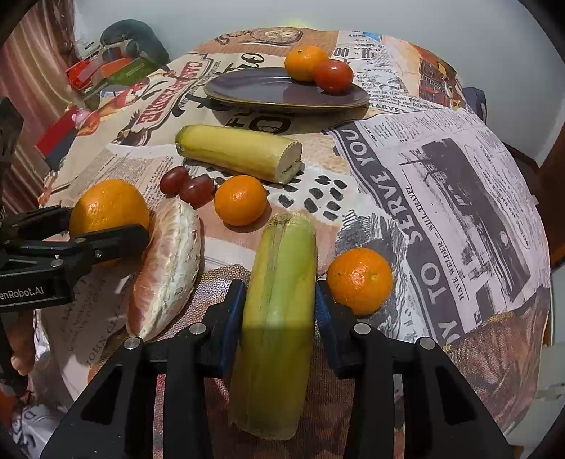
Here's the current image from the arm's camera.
Depth reading at the spot at pixel <338, 352>?
67 millimetres
Depth reading at the spot at pixel <221, 397>?
91 millimetres
Depth reading at the spot at pixel <456, 260>?
123 millimetres
